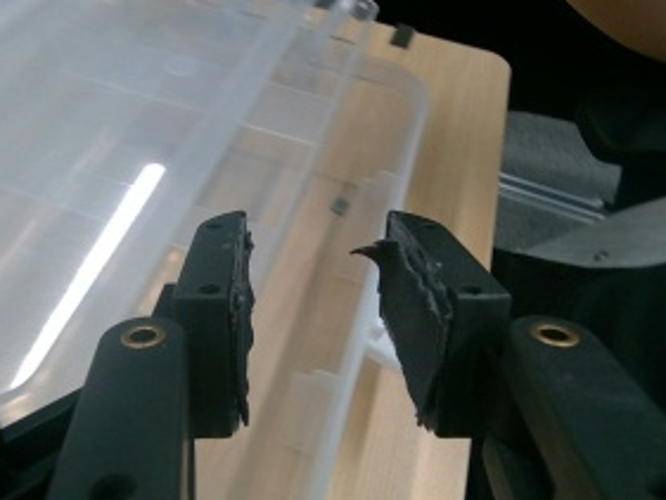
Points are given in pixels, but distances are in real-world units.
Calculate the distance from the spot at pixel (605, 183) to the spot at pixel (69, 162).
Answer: 149.8 cm
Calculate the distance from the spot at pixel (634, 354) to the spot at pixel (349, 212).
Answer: 20.3 cm
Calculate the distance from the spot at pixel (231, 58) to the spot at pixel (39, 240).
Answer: 26.6 cm
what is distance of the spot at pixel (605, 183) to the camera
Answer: 152.4 cm
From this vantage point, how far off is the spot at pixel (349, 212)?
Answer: 39.5 cm
